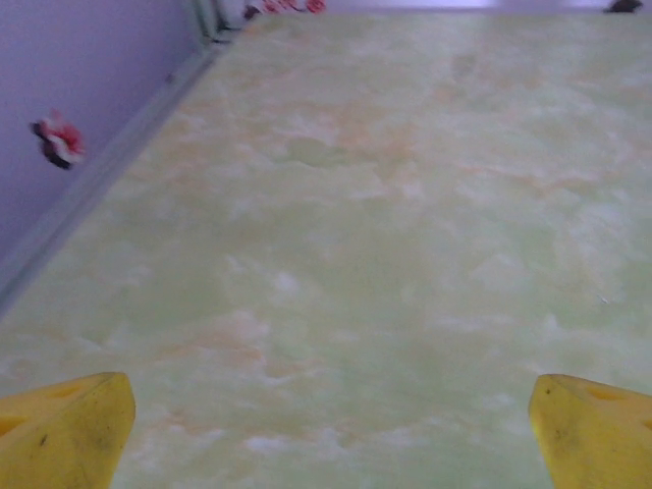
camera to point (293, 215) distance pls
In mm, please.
218 millimetres, roughly.
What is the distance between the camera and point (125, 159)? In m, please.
About 0.275 metres from the camera.
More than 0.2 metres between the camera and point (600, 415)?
no
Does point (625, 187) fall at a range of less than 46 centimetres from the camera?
yes
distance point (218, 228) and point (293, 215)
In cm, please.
approx 4.1 centimetres
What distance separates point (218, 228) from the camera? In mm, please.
Its depth is about 217 millimetres.
